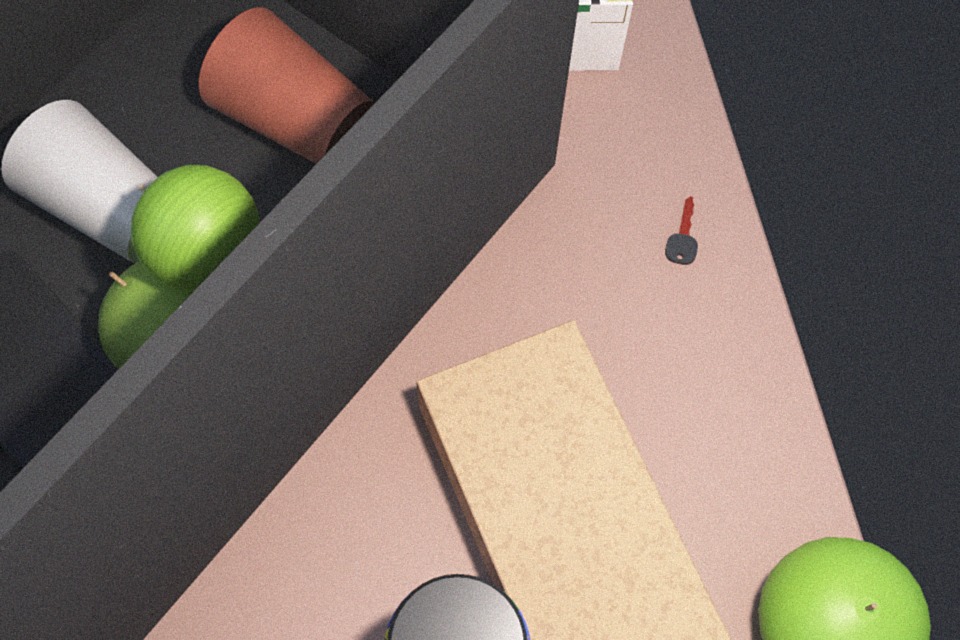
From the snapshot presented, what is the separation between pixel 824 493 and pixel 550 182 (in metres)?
0.248

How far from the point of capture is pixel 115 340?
0.593 metres

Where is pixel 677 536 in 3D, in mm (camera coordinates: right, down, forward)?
(101, 111, 574)

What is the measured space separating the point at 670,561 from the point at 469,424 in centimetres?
12.5

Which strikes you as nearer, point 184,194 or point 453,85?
point 453,85

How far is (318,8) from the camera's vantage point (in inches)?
28.64

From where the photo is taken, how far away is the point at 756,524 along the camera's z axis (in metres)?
0.624

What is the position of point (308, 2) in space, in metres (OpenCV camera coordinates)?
(-0.112, -0.207, 0.730)

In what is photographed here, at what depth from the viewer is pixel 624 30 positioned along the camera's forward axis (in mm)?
699

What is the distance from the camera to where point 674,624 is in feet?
1.826

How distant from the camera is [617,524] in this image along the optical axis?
0.575m

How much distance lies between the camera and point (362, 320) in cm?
58.0

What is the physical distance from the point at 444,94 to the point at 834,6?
134.2 cm

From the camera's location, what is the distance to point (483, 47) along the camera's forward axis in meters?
0.494

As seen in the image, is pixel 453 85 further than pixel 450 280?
No

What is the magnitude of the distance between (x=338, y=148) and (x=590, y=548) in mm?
245

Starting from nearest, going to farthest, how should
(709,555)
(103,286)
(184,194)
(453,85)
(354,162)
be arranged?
(354,162) < (453,85) < (184,194) < (709,555) < (103,286)

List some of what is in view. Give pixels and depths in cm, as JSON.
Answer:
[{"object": "cup", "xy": [77, 173], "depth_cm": 63.2}]
